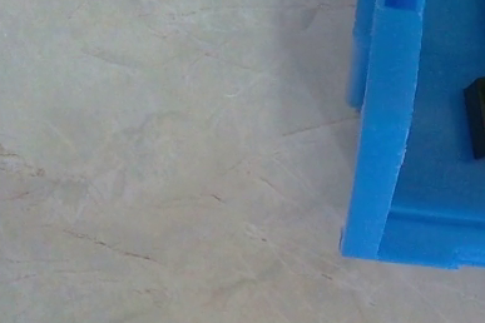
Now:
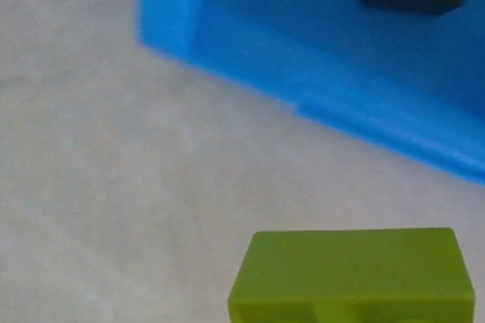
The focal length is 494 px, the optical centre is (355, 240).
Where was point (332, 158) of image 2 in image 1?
[479, 282]
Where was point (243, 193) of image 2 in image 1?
out of view
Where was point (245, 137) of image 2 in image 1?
[406, 282]
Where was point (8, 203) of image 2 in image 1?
out of view
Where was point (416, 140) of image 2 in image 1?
out of view
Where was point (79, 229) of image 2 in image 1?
out of view
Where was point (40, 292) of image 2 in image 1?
out of view
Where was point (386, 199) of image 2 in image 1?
out of view
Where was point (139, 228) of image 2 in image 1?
out of view
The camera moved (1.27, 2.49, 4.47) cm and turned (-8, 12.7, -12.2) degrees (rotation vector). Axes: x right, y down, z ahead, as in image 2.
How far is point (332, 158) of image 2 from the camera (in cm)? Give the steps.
Same point in image 1: (479, 282)
Lens distortion: small
Corrected for the turn = (479, 282) rotated by (8, -12.7, 12.2) degrees = (363, 226)
Parallax in y = 226 − 158 = 68 px
Pixels from centre = 226 − 240 = -14 px
Depth = (focal length × move down − pixels from centre × move ahead) / parallax = (494 × 2.49 − (-14) × 4.47) / 68 = (1230.06 − (-62.58)) / 68 = 1292.64 / 68 = 19.0 cm
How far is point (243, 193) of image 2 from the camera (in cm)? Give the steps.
Same point in image 1: out of view, so can't triangulate
Estimated depth ≈ 18.3 cm
